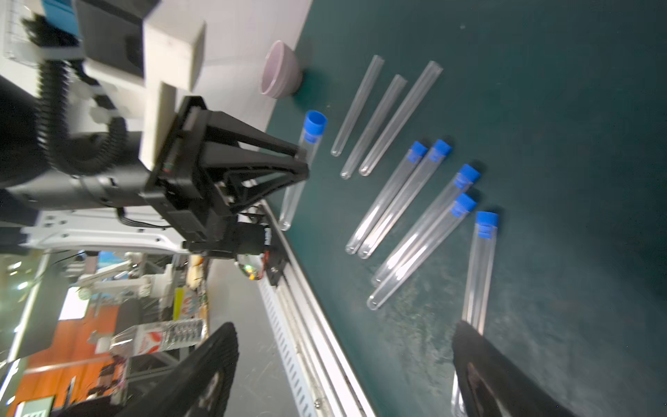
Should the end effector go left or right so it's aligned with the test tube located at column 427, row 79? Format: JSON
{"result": "right"}

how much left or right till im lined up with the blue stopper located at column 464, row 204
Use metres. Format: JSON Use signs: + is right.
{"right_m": 0.112}

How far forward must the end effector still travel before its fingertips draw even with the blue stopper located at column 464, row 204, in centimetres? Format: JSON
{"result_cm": 13.1}

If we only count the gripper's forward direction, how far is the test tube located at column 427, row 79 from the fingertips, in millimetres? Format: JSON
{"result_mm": 252}

